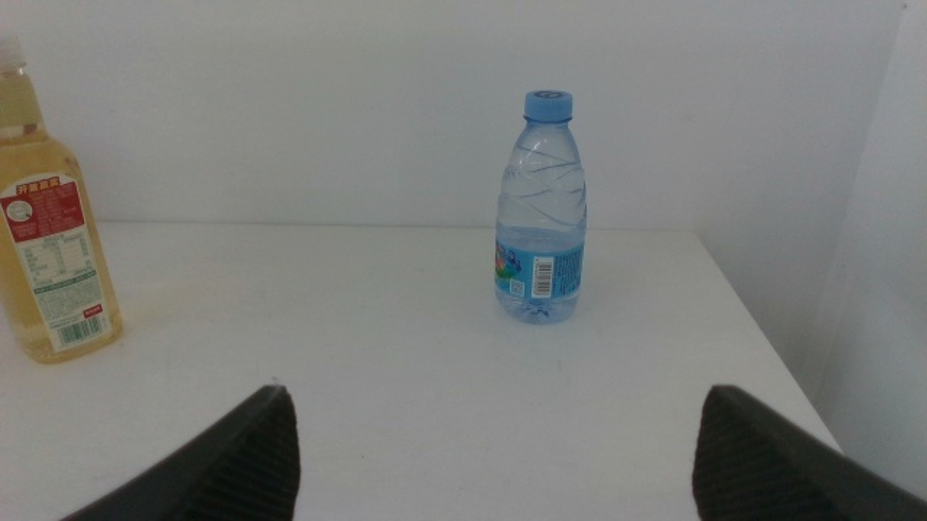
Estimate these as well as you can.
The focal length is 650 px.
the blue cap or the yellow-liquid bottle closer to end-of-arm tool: The blue cap.
